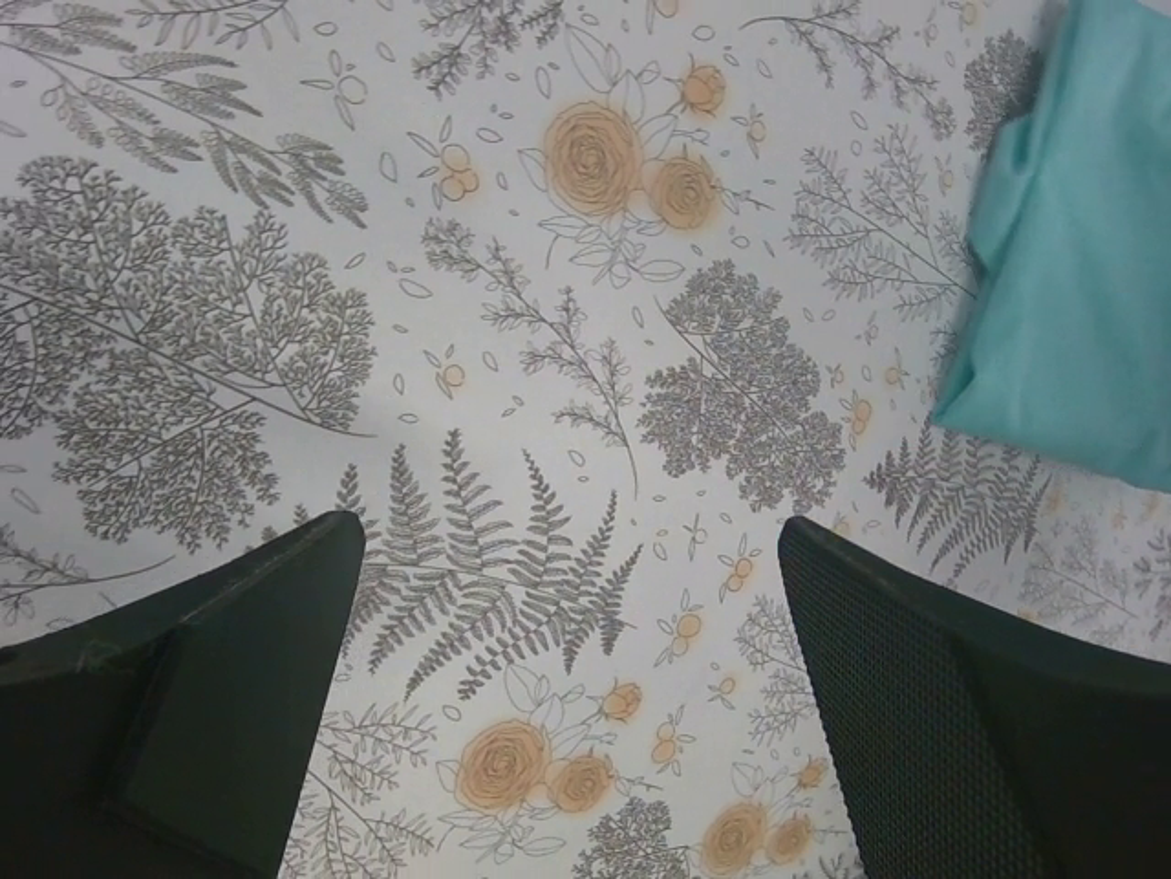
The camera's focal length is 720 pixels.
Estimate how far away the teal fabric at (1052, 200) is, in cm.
34.8
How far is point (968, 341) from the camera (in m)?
0.350
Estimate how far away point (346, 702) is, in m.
0.254
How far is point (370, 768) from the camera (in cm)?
26.3
